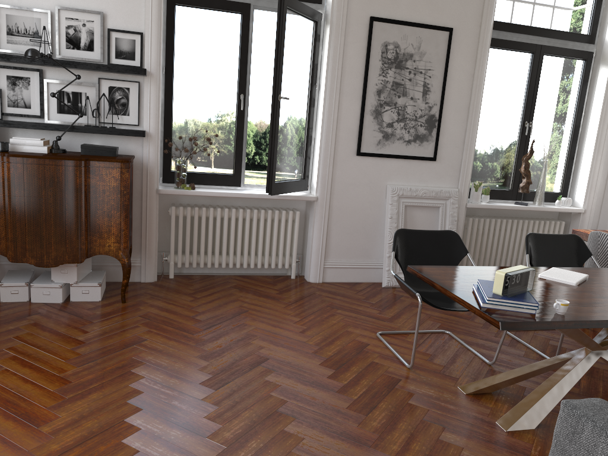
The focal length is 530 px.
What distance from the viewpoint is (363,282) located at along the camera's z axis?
18.5ft

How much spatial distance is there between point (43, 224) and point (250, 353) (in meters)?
1.93

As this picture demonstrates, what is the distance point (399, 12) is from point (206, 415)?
4150 millimetres

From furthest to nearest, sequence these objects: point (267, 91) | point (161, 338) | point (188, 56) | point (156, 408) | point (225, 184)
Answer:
point (267, 91)
point (225, 184)
point (188, 56)
point (161, 338)
point (156, 408)

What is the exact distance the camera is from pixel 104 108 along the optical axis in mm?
4618

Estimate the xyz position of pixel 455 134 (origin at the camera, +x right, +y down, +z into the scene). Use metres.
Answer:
(1.59, -1.11, 5.54)

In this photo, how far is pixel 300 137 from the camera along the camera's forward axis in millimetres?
5250

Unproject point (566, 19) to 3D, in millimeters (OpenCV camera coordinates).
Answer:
(2937, -2462, 5885)

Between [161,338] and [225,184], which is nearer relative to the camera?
[161,338]

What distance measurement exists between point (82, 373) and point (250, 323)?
139cm

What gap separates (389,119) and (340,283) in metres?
1.75

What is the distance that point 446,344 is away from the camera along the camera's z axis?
412cm

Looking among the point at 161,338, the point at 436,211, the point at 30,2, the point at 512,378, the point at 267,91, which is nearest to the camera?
the point at 512,378

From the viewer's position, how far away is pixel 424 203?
18.3 feet

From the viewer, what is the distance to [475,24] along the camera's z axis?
533 cm

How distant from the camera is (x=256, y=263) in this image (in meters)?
5.50

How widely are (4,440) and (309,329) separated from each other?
2261 millimetres

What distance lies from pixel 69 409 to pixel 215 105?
10.7ft

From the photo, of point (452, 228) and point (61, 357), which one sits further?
point (452, 228)

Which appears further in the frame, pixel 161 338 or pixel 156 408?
pixel 161 338

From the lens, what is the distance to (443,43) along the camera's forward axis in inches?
208

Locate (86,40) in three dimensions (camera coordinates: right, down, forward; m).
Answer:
(-1.84, -1.69, 4.46)

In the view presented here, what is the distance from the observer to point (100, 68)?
174 inches
